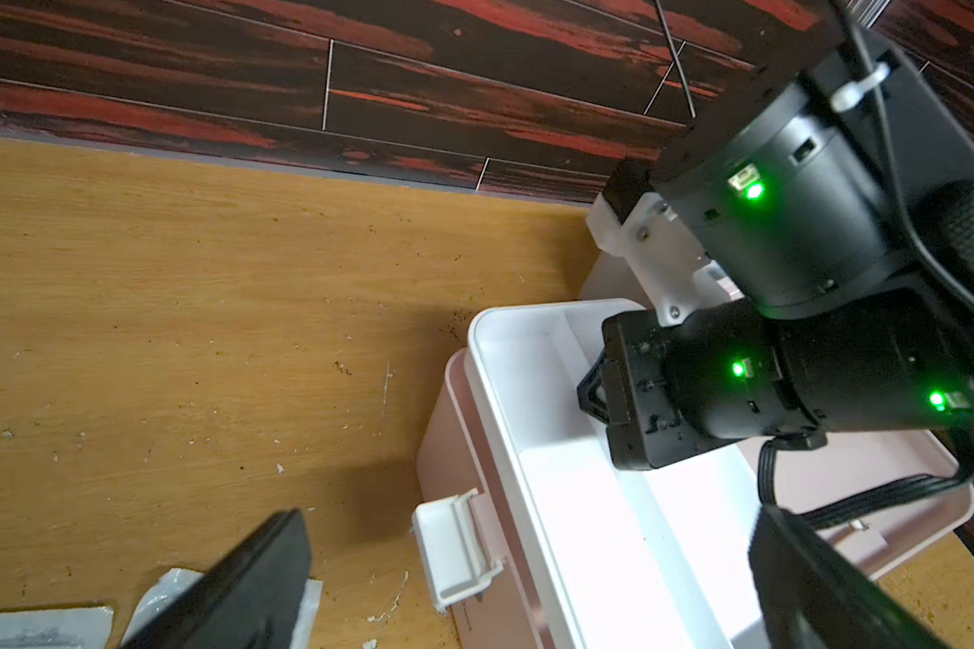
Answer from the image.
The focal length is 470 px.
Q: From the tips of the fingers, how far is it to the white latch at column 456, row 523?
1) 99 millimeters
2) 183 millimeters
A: 2
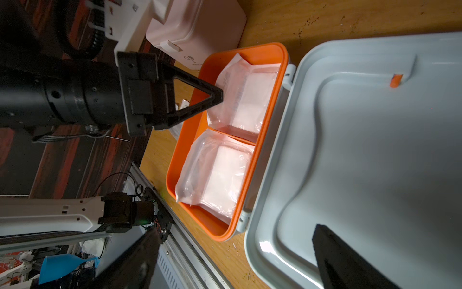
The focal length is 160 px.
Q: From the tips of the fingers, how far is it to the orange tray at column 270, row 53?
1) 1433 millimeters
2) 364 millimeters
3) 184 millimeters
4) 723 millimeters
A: 3
